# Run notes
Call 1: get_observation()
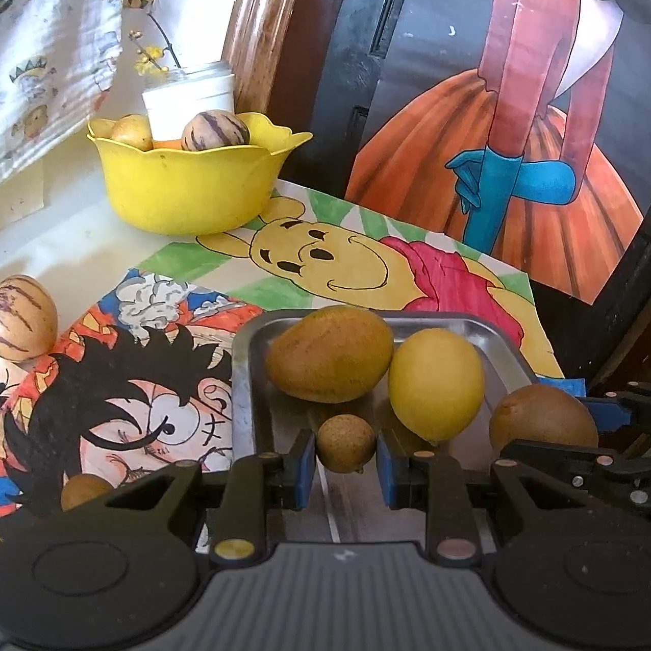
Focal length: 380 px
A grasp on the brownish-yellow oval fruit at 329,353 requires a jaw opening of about 6.7 cm.
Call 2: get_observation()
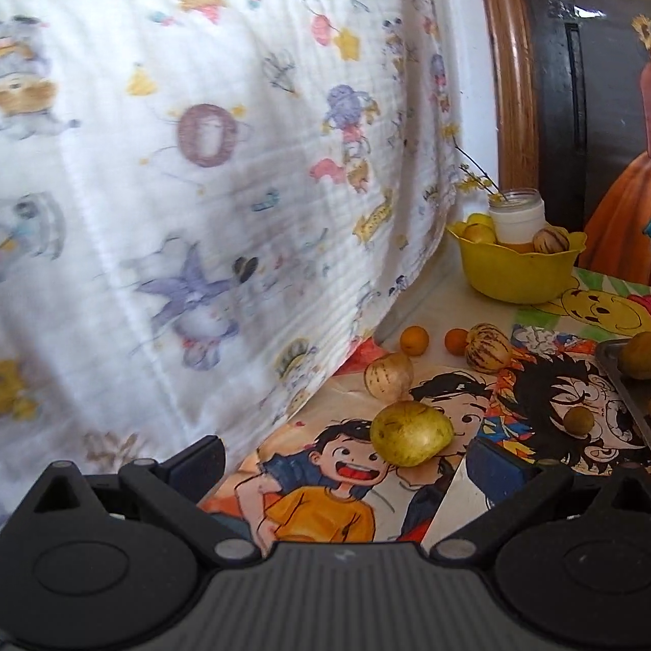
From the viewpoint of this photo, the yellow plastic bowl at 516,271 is 46.3 cm away.
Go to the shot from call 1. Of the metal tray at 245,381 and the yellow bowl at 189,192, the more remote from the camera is the yellow bowl.
